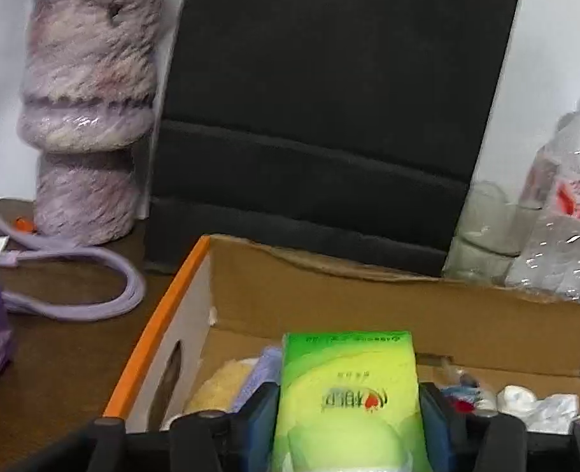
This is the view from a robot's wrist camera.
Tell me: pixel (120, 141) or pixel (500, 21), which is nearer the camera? pixel (500, 21)
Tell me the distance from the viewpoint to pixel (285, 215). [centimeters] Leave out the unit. 39.0
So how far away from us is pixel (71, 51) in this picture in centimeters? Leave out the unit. 33.9
